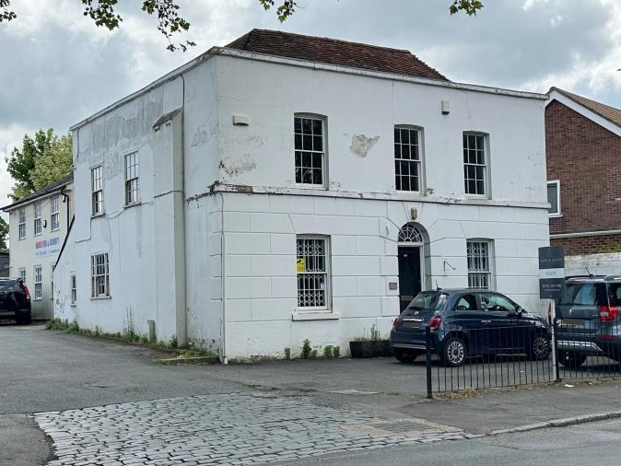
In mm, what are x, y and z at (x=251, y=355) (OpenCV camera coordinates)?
(-1302, 2696, 19161)

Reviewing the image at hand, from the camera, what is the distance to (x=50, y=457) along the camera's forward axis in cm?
947

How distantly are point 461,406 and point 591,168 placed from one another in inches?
867

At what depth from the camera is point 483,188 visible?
23703mm

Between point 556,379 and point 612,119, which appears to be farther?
point 612,119

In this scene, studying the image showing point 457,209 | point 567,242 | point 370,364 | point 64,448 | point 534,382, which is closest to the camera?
point 64,448

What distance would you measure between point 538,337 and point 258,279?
6147mm

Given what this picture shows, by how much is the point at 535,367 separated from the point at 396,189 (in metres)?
6.66

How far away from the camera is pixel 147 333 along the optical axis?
22112mm

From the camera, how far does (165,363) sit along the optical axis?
18.4 m

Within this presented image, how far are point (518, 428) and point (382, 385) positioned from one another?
4356 mm

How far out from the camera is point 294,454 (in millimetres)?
9442

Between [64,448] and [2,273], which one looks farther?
[2,273]

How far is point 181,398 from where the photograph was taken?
1352 centimetres

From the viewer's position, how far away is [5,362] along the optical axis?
59.4 feet

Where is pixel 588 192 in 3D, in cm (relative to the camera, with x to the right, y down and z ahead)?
(1029, -148, 3247)

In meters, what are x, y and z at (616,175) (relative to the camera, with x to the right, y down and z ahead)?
(11.03, -2.07, 31.57)

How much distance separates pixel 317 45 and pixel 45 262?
17.6 metres

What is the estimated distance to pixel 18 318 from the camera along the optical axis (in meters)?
33.8

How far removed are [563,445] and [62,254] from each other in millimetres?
22756

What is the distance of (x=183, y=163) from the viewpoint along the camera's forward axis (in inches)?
819

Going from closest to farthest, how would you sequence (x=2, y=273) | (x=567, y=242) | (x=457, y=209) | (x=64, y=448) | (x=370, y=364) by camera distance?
(x=64, y=448), (x=370, y=364), (x=457, y=209), (x=567, y=242), (x=2, y=273)

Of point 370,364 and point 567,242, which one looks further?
point 567,242
